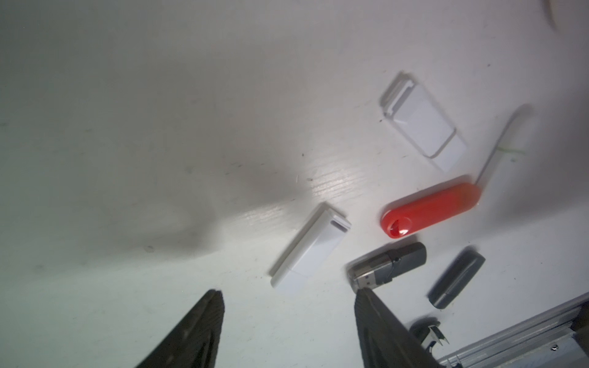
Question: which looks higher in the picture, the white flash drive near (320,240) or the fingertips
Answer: The white flash drive near (320,240).

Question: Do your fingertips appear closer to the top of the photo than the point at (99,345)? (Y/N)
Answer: Y.

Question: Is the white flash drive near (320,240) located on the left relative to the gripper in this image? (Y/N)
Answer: N.

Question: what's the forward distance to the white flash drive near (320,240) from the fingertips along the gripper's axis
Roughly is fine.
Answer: 0.03 metres.

